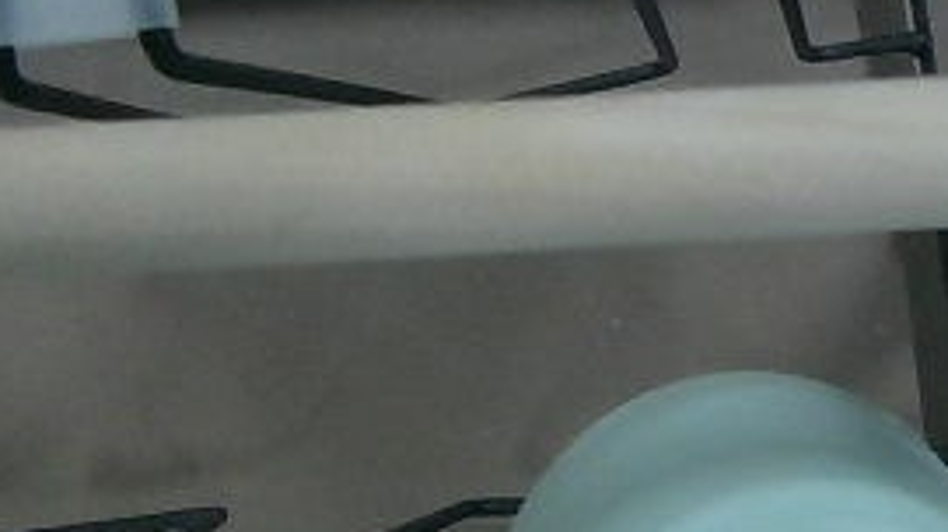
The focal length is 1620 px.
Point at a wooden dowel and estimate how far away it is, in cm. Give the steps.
Pixel: (470, 162)
Endpoints: (361, 109), (369, 260)
Apparent span = sqrt((369 - 361)^2 + (260 - 109)^2) = 151 px
Physical span: about 1.3 cm
Distance from the camera = focal length * physical span / apparent span = 1620 * 1.3 / 151 = 13.9 cm
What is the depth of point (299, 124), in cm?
14.6
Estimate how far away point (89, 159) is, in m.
0.143
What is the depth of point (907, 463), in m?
0.193
